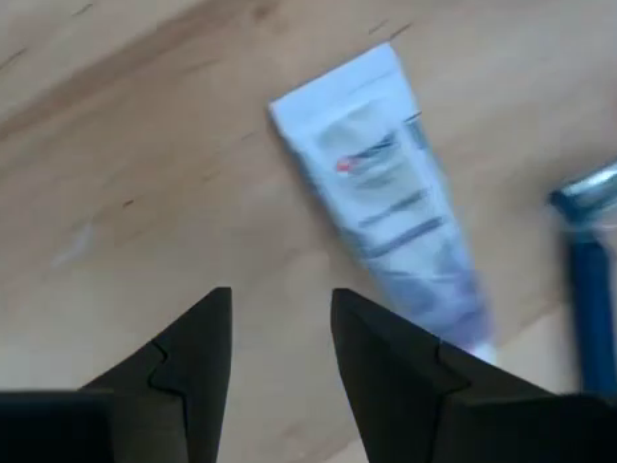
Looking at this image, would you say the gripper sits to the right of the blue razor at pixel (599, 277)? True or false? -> False
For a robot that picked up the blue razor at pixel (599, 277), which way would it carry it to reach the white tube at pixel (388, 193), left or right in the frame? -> Left
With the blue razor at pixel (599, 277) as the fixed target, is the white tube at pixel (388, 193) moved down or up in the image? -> Down
